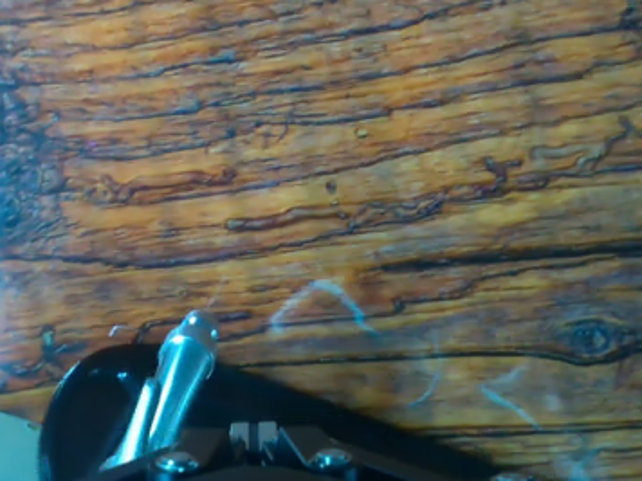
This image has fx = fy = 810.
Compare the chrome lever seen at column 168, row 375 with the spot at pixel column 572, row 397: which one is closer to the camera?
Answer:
chrome lever seen at column 168, row 375
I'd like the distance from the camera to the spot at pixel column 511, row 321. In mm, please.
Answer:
447
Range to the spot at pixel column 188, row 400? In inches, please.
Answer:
12.0
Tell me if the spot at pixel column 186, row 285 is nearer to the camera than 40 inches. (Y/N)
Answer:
Y.
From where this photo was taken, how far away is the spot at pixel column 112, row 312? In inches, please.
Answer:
17.4
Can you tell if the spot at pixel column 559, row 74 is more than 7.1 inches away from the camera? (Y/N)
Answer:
Y.
